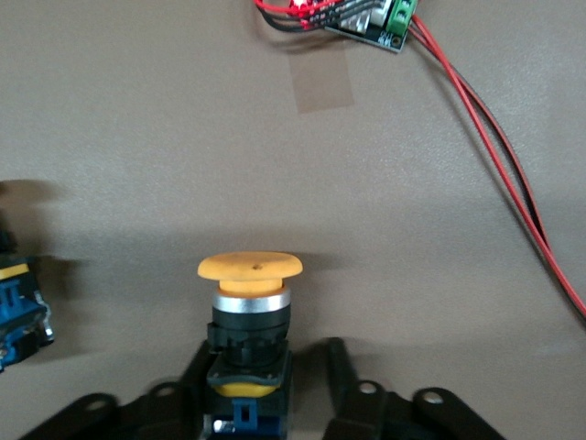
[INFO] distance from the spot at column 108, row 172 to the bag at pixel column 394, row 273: bag not visible
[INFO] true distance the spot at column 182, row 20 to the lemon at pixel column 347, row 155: not in frame
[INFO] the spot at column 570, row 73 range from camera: 14.4 cm
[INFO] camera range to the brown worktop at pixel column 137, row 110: 15.1 cm
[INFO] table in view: yes
